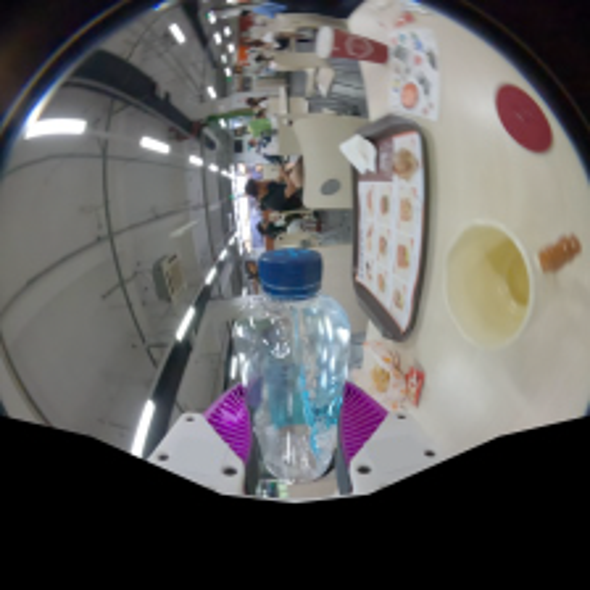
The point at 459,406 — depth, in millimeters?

approximately 237 millimeters

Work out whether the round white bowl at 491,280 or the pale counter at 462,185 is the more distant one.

the pale counter

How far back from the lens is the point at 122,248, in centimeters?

approximately 311 centimeters

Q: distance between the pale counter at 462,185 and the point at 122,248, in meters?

approximately 4.41 meters

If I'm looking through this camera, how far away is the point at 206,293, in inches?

approximately 225 inches

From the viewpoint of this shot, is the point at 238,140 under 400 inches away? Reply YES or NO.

YES

